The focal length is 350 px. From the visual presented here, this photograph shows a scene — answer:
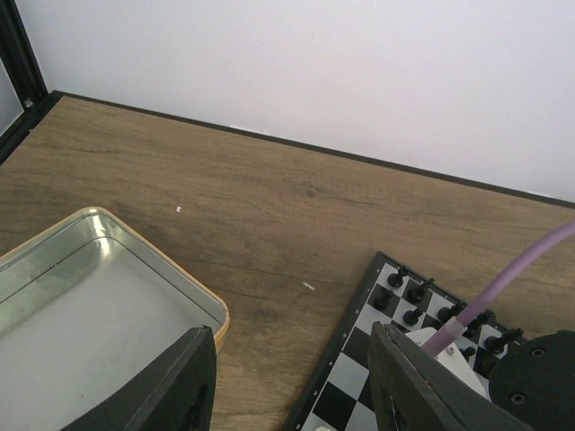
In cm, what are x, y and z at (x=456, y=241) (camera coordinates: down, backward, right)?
(3.2, -49.7, 23.5)

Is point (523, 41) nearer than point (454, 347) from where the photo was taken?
No

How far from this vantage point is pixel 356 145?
1.907 ft

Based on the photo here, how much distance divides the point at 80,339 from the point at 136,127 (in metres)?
0.31

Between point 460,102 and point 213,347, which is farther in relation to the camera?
point 460,102

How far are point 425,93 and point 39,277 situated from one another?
52.2cm

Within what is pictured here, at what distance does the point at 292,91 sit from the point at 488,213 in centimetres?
35.8

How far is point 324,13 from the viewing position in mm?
430

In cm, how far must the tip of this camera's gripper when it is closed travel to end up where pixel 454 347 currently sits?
19.1

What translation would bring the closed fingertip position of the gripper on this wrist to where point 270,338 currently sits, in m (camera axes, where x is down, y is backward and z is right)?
(0.086, -0.261, -0.021)

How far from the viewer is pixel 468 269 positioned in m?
0.47

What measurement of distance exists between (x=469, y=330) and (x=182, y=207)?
35.9cm

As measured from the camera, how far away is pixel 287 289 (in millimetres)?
393

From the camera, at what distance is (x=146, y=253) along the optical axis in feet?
1.14

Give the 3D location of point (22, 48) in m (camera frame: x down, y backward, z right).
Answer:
(-0.234, -0.479, -0.370)

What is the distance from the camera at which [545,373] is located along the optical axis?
14.3 centimetres

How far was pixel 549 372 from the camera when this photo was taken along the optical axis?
14.2cm

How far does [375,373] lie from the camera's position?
0.09 meters

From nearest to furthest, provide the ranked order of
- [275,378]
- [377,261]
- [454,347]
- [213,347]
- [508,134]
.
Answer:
[213,347], [454,347], [275,378], [377,261], [508,134]

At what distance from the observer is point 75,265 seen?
0.36 metres

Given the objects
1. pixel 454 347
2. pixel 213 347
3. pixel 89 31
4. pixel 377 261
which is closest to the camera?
pixel 213 347

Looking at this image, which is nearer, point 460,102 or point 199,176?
point 199,176

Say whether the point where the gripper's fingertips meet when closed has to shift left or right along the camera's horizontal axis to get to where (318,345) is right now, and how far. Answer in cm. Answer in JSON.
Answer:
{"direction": "right", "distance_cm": 2.8}

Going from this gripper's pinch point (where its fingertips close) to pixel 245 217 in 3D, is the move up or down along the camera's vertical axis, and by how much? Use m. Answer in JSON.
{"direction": "up", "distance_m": 0.036}

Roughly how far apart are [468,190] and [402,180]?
0.383 ft

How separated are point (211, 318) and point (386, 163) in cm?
39.2

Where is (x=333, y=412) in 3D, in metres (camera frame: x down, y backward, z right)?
(0.172, -0.309, 0.038)
